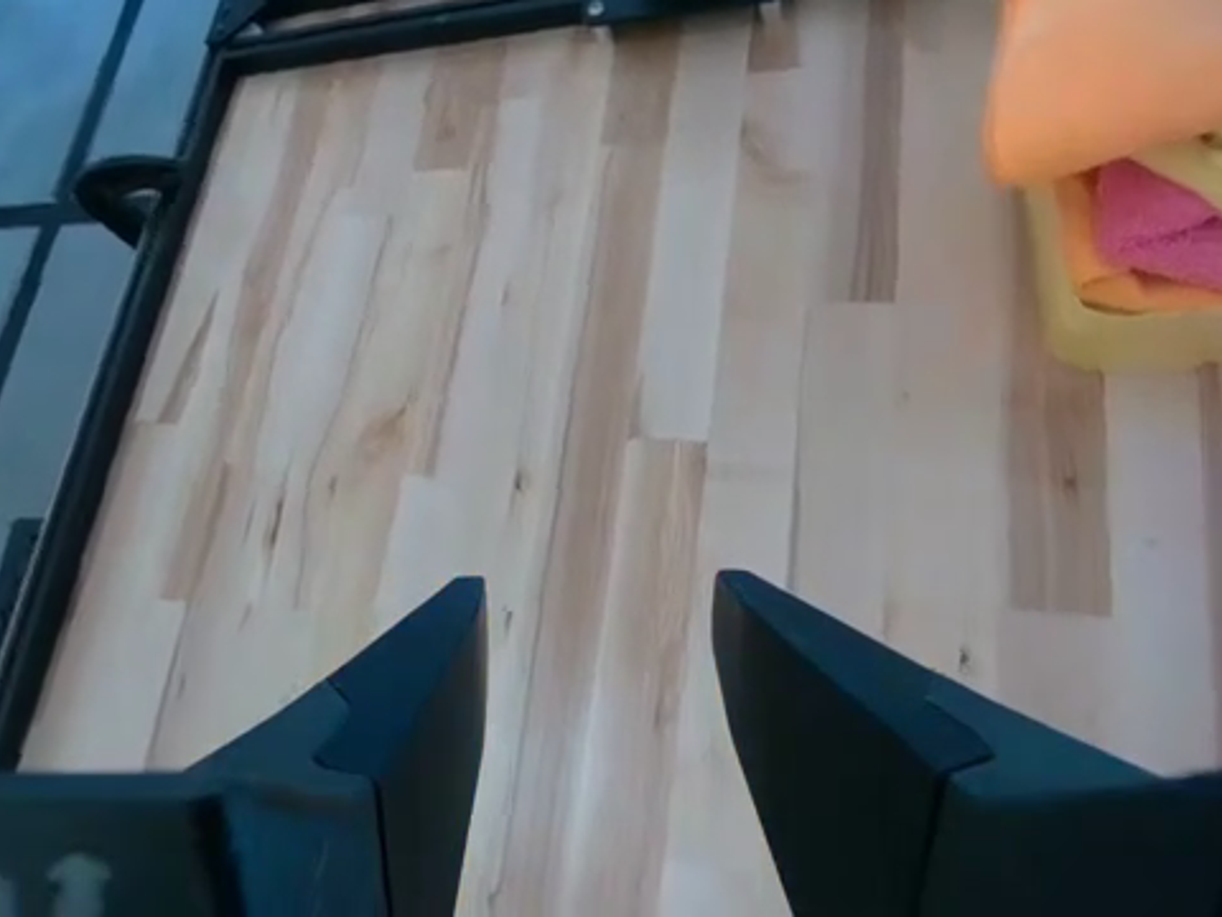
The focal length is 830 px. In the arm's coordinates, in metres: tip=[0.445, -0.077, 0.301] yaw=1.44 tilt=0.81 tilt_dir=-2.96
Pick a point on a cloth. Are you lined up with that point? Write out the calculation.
Cloth: pixel (1164, 238)
Where the gripper would land if it went straight down: (746, 766)
Error right in the picture ≈ 0.197 m
Error up in the picture ≈ 0.200 m
Picture right, in the arm's axes = (cos(yaw), sin(yaw)) = (cos(1.44), sin(1.44)) = (0.130, 0.991)
Picture up, in the arm's axes = (-sin(yaw), cos(yaw)) = (-0.991, 0.130)
Move = error right * picture right + error up * picture up = 0.197 * (0.130, 0.991) + 0.200 * (-0.991, 0.130) = (-0.173, 0.221) m
New position = tip + move = (0.445, -0.077) + (-0.173, 0.221) = (0.272, 0.144) m
Distance to move = sqrt((-0.173)^2 + 0.221^2) = 0.281 m
Lined up (within 0.02 m)? 0.281 >= 0.02, so no
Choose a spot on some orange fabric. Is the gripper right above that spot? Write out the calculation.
Orange fabric: pixel (1126, 75)
Where the gripper would land if it went straight down: (746, 766)
Error right in the picture ≈ 0.174 m
Error up in the picture ≈ 0.235 m
Picture right, in the arm's axes = (cos(yaw), sin(yaw)) = (cos(1.44), sin(1.44)) = (0.130, 0.991)
Picture up, in the arm's axes = (-sin(yaw), cos(yaw)) = (-0.991, 0.130)
Move = error right * picture right + error up * picture up = 0.174 * (0.130, 0.991) + 0.235 * (-0.991, 0.130) = (-0.210, 0.203) m
New position = tip + move = (0.445, -0.077) + (-0.210, 0.203) = (0.235, 0.126) m
Distance to move = sqrt((-0.210)^2 + 0.203^2) = 0.292 m
Lined up (within 0.02 m)? 0.292 >= 0.02, so no
